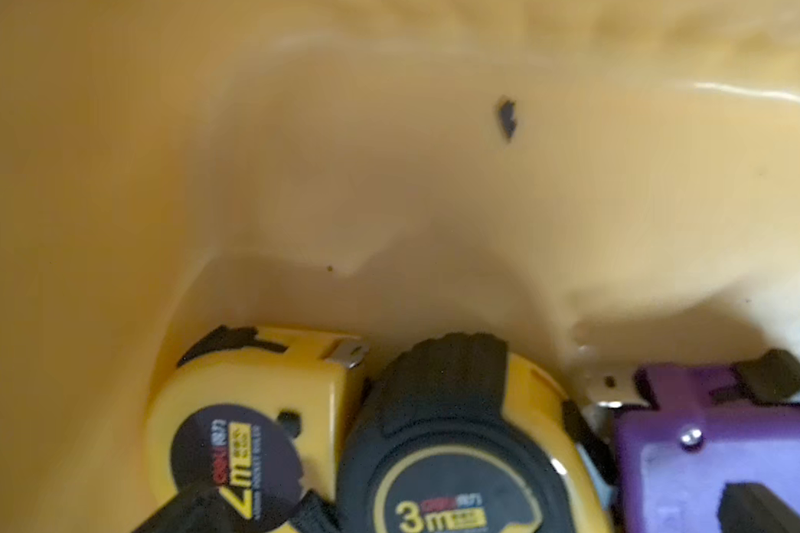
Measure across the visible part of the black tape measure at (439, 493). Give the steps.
Real size: about 6.4 cm
Edges: (338, 513), (605, 462)
Apparent size = sqrt((605 - 338)^2 + (513 - 462)^2) = 272 px
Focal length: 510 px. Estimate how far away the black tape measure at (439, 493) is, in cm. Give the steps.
Distance from the camera = focal length * real size / apparent size = 510 * 6.4 / 272 = 12.0 cm
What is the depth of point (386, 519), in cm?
11.8
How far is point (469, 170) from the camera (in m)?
0.134
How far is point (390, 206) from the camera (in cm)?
13.9
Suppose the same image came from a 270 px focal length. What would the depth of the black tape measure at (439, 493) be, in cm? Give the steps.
Distance from the camera = focal length * real size / apparent size = 270 * 6.4 / 272 = 6.4 cm
